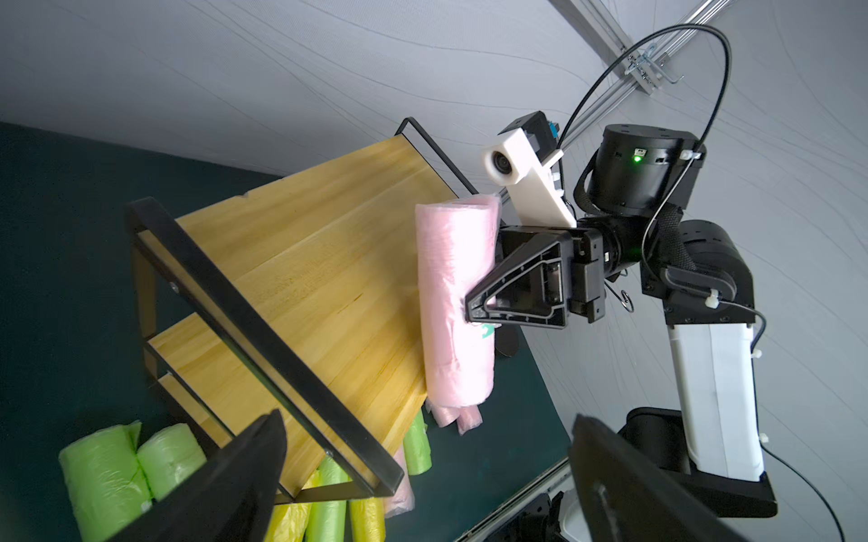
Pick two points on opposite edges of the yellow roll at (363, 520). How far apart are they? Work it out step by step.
Physical size ≈ 4.6 cm
Endpoints: (351, 521), (384, 519)
Size in pixels = √((384 − 351)² + (521 − 519)²) = 33 px
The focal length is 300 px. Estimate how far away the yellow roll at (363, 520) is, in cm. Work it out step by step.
Depth = focal length × physical size ÷ size in pixels = 300 × 4.6 ÷ 33 = 41.8 cm
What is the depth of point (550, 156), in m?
0.200
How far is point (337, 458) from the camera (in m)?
0.180
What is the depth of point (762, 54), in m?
0.582
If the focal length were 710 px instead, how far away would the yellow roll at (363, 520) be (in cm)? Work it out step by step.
Depth = focal length × physical size ÷ size in pixels = 710 × 4.6 ÷ 33 = 99.0 cm
